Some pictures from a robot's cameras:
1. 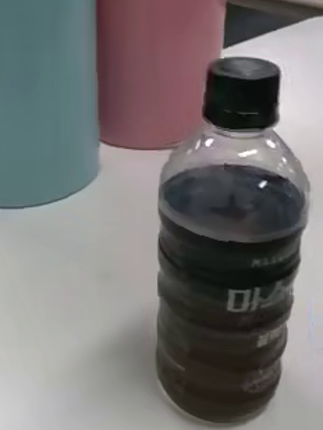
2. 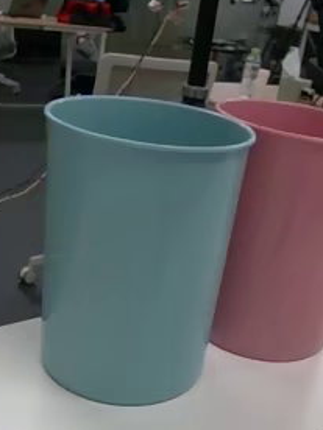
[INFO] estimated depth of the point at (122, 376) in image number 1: 32 cm
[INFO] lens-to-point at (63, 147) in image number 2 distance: 44 cm
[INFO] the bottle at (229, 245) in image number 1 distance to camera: 23 cm
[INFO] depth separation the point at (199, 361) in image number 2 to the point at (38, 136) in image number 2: 425 cm
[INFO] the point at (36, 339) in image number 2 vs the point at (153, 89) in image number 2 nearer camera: the point at (36, 339) in image number 2
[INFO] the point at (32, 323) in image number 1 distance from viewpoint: 35 cm
